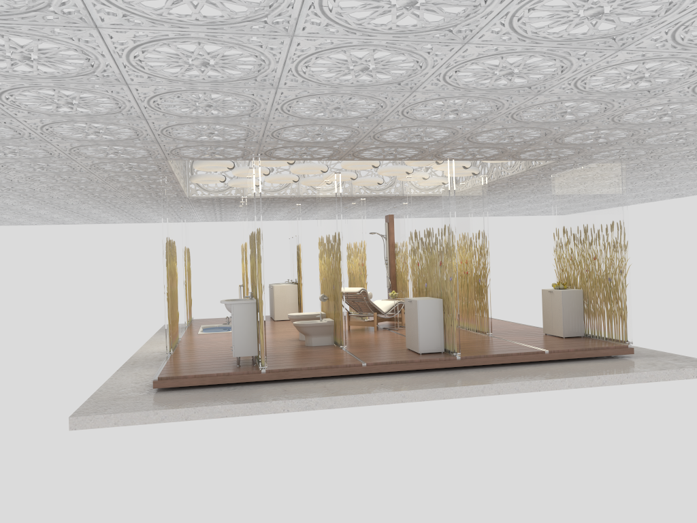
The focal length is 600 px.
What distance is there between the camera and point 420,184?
8.93m

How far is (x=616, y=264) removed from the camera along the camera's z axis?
8.45 meters

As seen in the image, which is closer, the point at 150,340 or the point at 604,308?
the point at 604,308

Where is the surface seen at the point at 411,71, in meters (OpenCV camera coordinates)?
(0.51, -1.54, 4.89)

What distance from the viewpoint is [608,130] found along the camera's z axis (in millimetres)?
7482

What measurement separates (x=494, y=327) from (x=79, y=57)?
840cm

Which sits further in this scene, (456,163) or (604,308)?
(456,163)

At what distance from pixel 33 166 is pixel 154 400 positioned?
14.0 ft

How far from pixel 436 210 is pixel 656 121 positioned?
285 centimetres

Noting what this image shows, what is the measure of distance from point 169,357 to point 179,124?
3615 mm

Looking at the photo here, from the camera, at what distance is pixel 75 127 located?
20.9ft

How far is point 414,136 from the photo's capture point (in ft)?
24.6

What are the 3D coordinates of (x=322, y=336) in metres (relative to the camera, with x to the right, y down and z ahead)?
(-0.39, 1.15, 9.30)

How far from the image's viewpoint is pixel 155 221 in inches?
771

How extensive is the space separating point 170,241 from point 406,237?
6.43 metres

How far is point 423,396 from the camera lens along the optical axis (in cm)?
667

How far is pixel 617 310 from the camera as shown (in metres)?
8.46

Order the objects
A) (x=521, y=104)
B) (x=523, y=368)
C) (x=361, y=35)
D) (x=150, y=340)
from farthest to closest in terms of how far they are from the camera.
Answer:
(x=150, y=340)
(x=523, y=368)
(x=521, y=104)
(x=361, y=35)

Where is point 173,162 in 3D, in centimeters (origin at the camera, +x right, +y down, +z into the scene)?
(-278, -157, 958)

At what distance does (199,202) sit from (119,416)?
8.80 m

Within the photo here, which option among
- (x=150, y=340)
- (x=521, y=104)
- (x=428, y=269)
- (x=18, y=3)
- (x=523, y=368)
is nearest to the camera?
(x=18, y=3)

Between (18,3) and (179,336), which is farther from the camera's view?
(179,336)

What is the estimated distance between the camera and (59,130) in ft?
21.5
